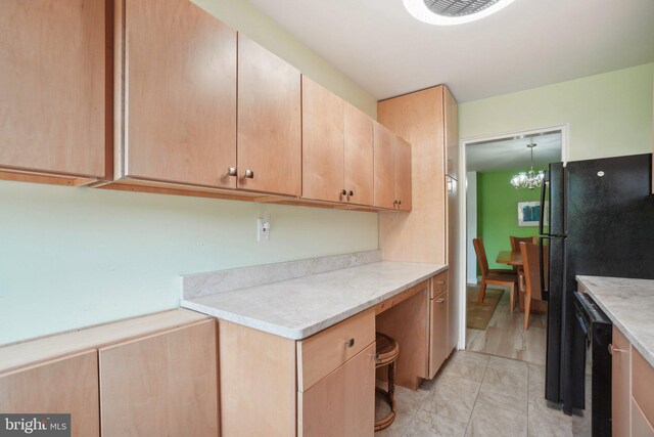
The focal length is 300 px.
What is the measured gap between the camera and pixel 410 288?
1.83 metres

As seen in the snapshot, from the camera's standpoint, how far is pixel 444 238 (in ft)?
8.31

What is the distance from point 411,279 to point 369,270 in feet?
1.43

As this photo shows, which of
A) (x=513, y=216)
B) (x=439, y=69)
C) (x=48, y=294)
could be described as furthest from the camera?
(x=513, y=216)

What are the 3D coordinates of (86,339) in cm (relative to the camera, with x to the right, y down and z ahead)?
(-76, 38, 95)

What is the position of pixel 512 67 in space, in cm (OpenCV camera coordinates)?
(138, -113, 226)

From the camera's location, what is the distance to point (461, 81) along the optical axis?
249cm

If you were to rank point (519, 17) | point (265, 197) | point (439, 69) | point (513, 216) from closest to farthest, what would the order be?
point (265, 197) → point (519, 17) → point (439, 69) → point (513, 216)

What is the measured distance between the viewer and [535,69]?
2.29 m

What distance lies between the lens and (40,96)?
0.80 m

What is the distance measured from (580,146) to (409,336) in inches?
79.6

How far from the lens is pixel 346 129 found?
1.88 m

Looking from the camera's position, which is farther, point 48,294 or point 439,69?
point 439,69

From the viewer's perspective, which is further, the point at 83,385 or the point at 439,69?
the point at 439,69

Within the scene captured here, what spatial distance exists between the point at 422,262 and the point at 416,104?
1.38 metres

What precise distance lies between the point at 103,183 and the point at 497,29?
218 centimetres

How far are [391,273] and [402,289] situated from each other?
443 mm

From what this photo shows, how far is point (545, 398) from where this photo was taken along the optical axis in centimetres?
200

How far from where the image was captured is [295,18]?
1771 mm

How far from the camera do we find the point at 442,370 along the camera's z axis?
7.97ft

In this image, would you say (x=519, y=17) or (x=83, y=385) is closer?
(x=83, y=385)

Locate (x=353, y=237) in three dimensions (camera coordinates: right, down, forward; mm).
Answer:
(216, 161, 2520)

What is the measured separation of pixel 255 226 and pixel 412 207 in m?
1.56
